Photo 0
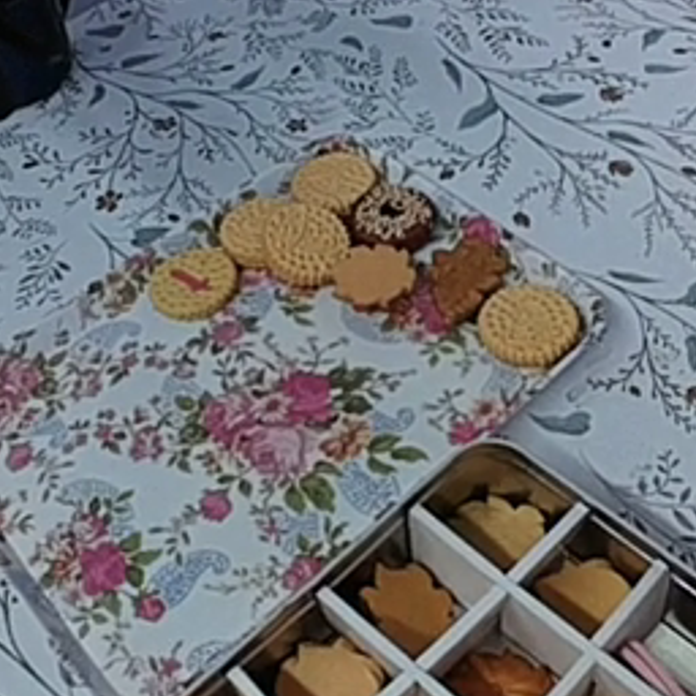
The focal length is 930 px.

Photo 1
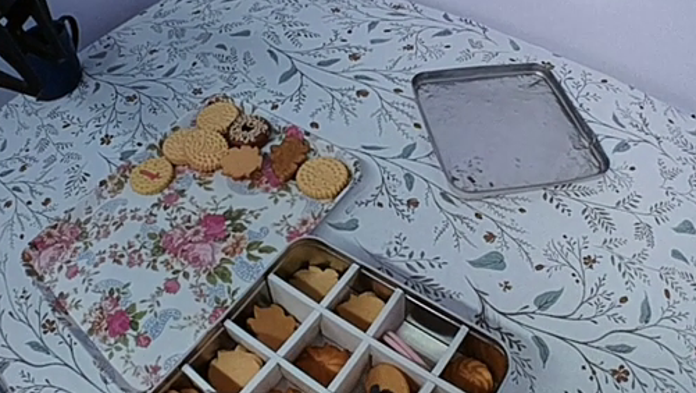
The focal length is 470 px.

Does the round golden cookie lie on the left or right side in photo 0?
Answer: Right
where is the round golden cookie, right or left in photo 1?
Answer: Left
